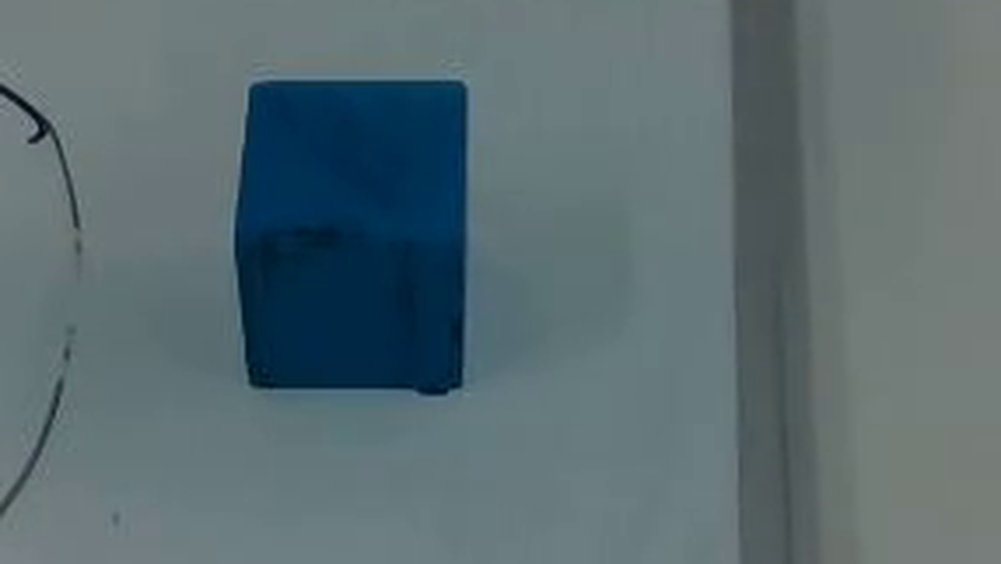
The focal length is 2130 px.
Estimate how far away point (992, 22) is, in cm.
56.3
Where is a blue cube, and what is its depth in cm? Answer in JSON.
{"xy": [358, 169], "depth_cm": 45.9}
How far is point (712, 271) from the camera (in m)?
0.505
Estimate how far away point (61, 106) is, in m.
0.552
